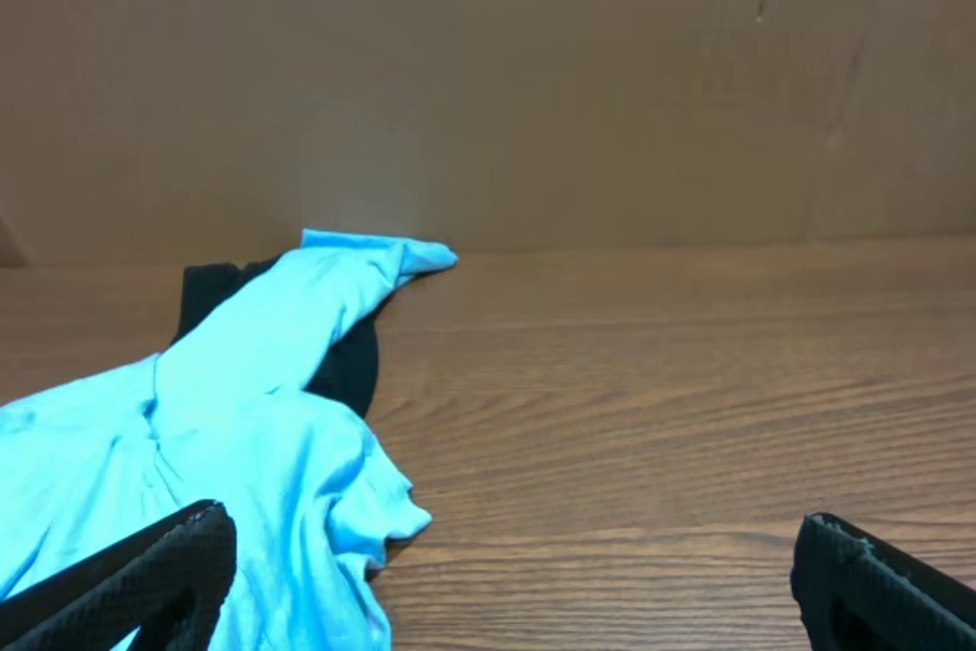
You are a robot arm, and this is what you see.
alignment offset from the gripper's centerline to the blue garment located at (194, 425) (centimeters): 18.2 left and 12.1 down
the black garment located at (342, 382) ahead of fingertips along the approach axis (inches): 10.6
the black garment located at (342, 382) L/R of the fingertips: left
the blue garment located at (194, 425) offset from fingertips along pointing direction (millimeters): 199
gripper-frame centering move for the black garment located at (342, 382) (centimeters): 11.9 left and 13.6 down
